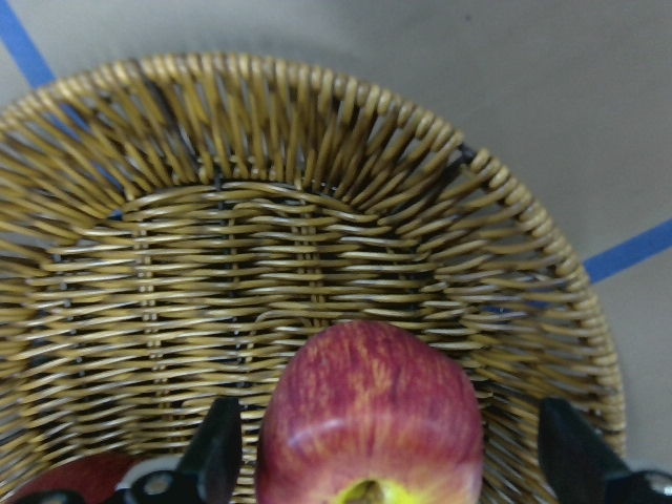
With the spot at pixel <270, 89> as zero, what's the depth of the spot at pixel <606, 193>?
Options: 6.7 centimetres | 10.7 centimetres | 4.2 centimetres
4.2 centimetres

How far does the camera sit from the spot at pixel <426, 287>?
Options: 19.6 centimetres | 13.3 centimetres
19.6 centimetres

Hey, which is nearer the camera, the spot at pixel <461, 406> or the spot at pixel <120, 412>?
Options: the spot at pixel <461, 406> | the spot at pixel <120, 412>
the spot at pixel <461, 406>

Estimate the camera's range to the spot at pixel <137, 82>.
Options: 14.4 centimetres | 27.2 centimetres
14.4 centimetres

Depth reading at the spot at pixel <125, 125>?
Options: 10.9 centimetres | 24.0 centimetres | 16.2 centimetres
16.2 centimetres

